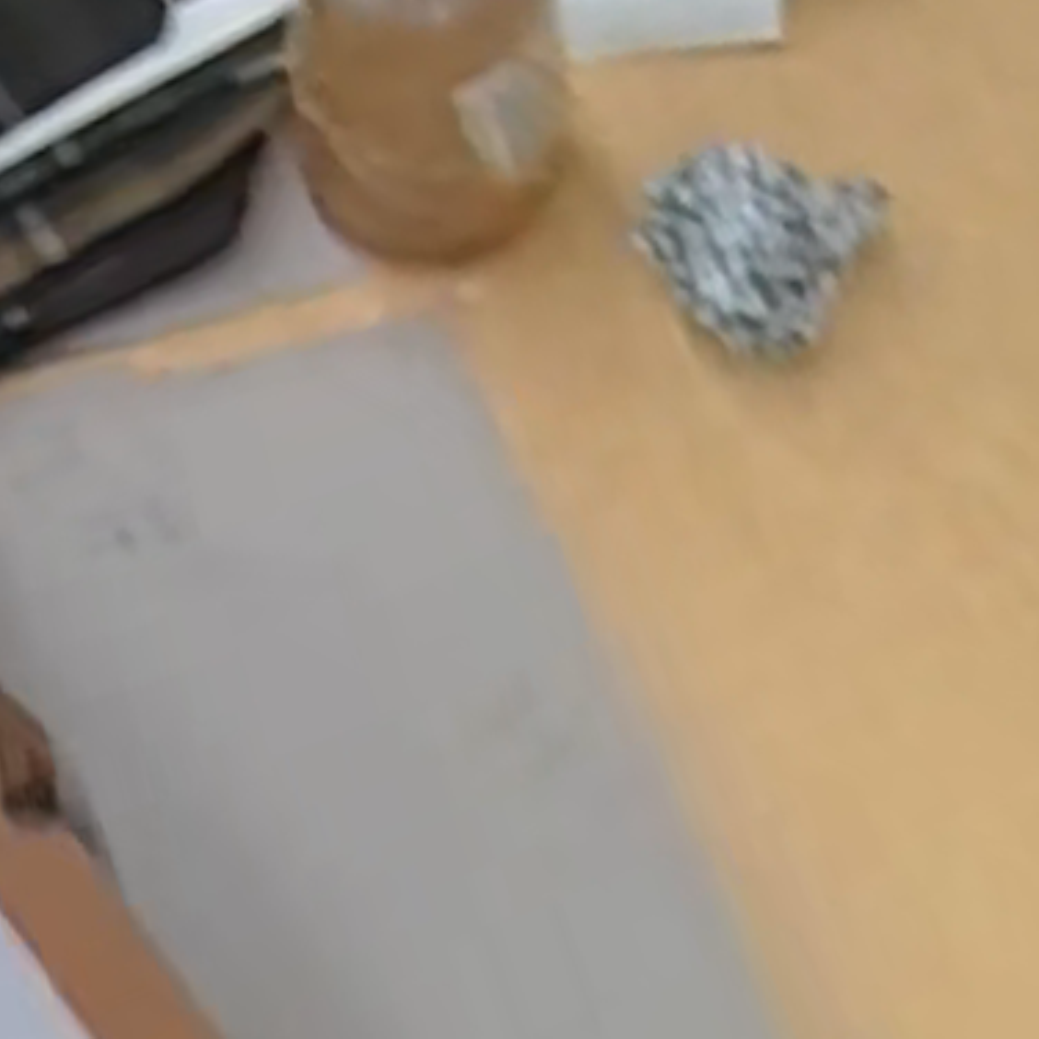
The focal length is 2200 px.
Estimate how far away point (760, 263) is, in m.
0.515
